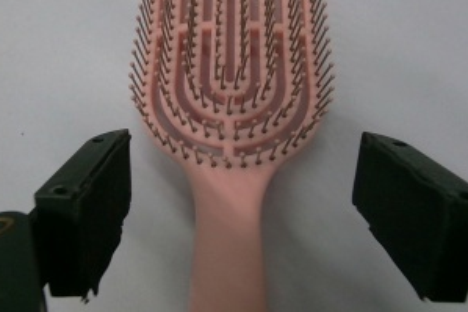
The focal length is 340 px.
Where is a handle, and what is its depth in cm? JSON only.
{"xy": [227, 292], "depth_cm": 8.9}
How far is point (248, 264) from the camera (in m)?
0.092
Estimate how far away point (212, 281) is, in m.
0.098
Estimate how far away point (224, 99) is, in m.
0.120
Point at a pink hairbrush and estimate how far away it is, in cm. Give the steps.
Position in the image: (230, 76)
Opposite edges: (147, 125), (316, 125)
Apparent size = 316 - 147 = 169 px
Actual size: about 5.9 cm
Distance = focal length * actual size / apparent size = 340 * 5.9 / 169 = 11.9 cm
